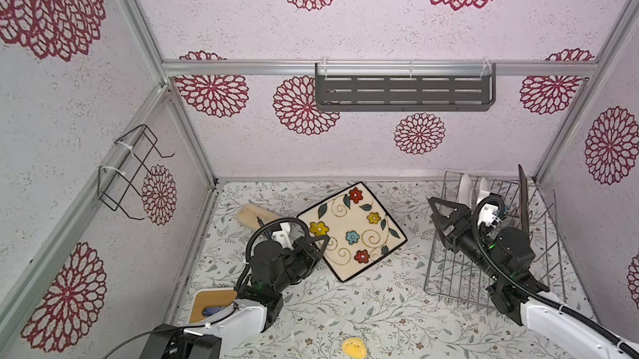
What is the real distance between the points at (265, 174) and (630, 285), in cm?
115.2
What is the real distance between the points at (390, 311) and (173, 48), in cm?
90.2
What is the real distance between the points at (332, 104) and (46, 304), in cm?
80.9
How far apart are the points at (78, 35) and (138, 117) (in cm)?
21.3
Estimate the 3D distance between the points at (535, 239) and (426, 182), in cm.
39.7
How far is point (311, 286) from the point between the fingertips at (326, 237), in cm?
19.1
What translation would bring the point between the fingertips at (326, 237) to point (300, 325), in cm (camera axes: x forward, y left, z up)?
3.9, 7.1, -23.2
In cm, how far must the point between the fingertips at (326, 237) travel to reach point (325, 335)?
25.3
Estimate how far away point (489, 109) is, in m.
0.957
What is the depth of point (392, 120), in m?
1.104
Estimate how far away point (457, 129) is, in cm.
112.8
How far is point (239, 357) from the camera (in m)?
0.849
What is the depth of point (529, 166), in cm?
123.7
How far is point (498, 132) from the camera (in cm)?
114.3
